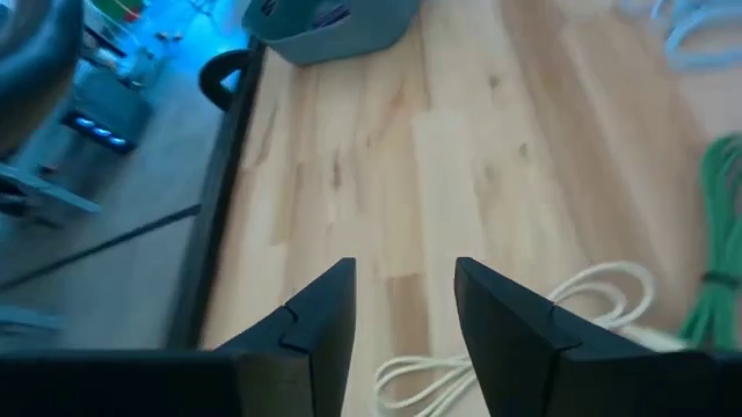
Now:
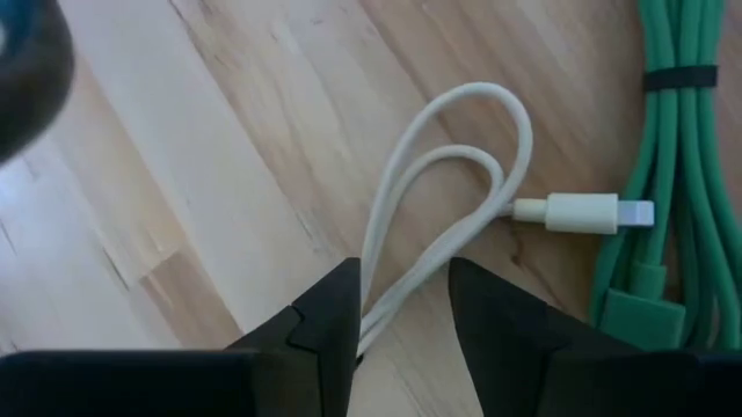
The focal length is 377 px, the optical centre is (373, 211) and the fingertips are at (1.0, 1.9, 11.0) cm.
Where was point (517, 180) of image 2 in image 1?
[632, 315]
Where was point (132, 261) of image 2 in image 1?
[388, 268]
